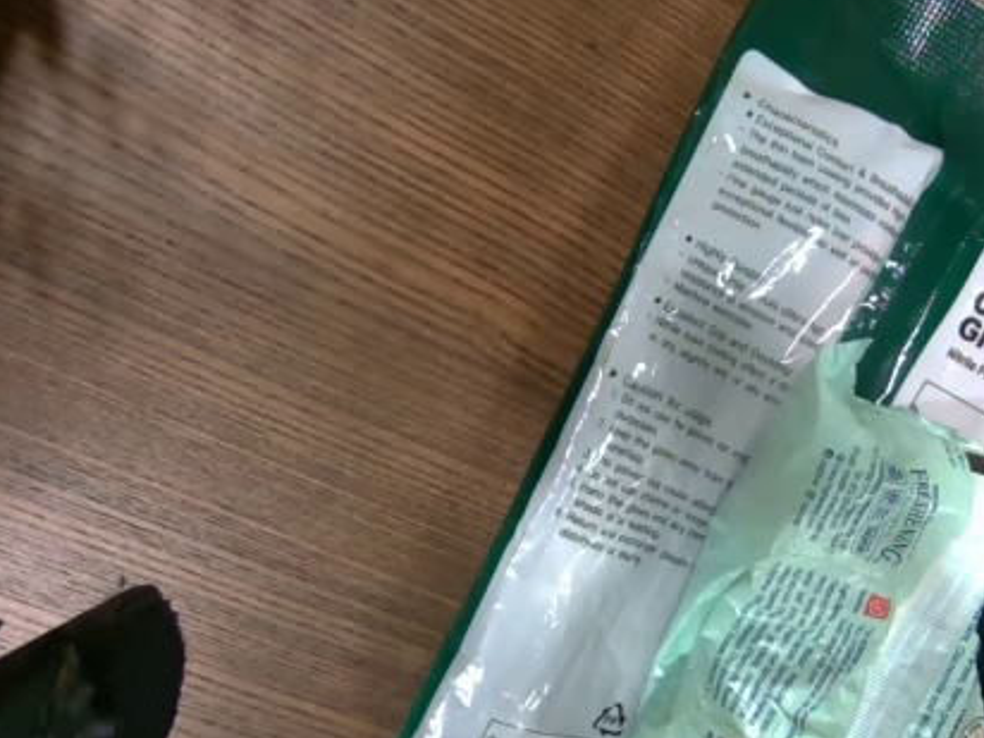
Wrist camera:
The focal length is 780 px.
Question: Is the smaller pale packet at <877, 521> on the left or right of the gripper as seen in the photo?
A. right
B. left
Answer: A.

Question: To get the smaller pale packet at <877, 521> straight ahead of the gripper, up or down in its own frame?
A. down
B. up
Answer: A.

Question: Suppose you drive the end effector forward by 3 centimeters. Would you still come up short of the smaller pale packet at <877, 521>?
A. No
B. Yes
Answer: B.

